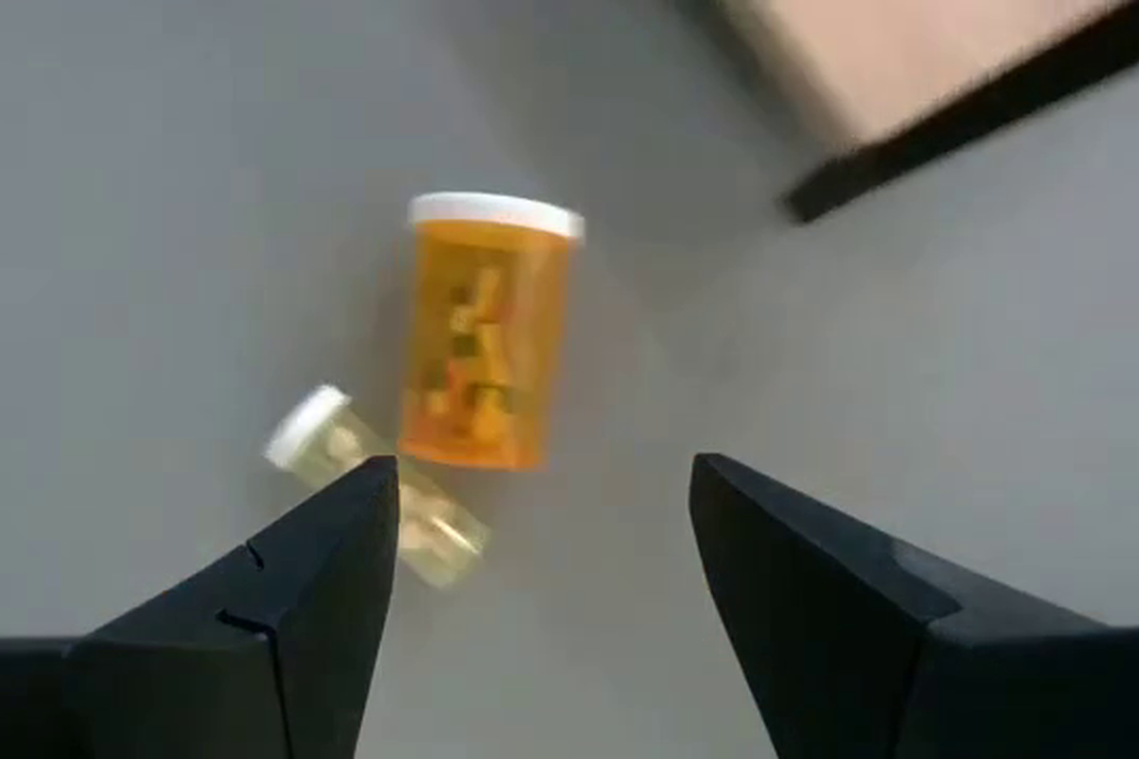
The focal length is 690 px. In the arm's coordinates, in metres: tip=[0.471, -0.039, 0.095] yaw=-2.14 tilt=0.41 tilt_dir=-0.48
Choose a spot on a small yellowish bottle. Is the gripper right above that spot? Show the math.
Small yellowish bottle: pixel (435, 536)
Going straight down, the gripper lands at: (544, 456)
Gap right in the image ≈ -0.031 m
Gap up in the image ≈ -0.024 m
Image right, in the arm's axes = (cos(yaw), sin(yaw)) = (cos(-2.14), sin(-2.14)) = (-0.539, -0.842)
Image up, in the arm's axes = (-sin(yaw), cos(yaw)) = (0.842, -0.539)
Move = gap right · image right + gap up · image up = -0.031 · (-0.539, -0.842) + (-0.024) · (0.842, -0.539) = (-0.003, 0.039) m
New position = tip + move = (0.471, -0.039) + (-0.003, 0.039) = (0.468, 0.000) m
Length of the move = √((-0.003)² + 0.039²) = 0.039 m
Lined up (within 0.02 m)? 0.039 ≥ 0.02, so no
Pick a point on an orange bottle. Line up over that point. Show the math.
Orange bottle: pixel (488, 334)
Going straight down, the gripper lands at: (544, 456)
Gap right in the image ≈ -0.016 m
Gap up in the image ≈ 0.034 m
Image right, in the arm's axes = (cos(yaw), sin(yaw)) = (cos(-2.14), sin(-2.14)) = (-0.539, -0.842)
Image up, in the arm's axes = (-sin(yaw), cos(yaw)) = (0.842, -0.539)
Move = gap right · image right + gap up · image up = -0.016 · (-0.539, -0.842) + 0.034 · (0.842, -0.539) = (0.037, -0.005) m
New position = tip + move = (0.471, -0.039) + (0.037, -0.005) = (0.508, -0.044) m
Length of the move = √(0.037² + (-0.005)²) = 0.037 m
Lined up to begin with (within 0.02 m)? 0.037 ≥ 0.02, so no
